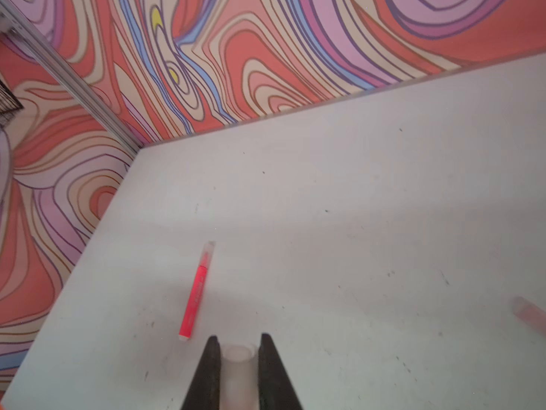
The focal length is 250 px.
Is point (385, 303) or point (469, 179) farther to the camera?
point (469, 179)

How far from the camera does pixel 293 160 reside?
1.489ft

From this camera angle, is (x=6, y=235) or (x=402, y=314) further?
(x=6, y=235)

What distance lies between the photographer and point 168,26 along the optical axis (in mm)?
461

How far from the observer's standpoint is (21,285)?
1.541 feet

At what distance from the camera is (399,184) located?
0.361 meters

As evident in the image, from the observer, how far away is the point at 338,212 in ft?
1.209

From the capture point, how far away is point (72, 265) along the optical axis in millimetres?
563

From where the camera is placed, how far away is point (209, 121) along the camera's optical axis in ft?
2.059

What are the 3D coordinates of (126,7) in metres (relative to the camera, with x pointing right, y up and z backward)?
(-0.281, 0.352, -0.443)

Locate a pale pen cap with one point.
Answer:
(237, 357)

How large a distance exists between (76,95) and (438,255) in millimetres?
803

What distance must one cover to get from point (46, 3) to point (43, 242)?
0.475m

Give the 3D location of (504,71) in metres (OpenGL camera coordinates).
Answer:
(0.319, 0.175, -0.402)

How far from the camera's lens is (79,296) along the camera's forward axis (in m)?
0.461

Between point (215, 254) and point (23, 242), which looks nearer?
point (215, 254)

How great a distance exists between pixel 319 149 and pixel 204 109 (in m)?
0.321

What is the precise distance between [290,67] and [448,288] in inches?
16.29
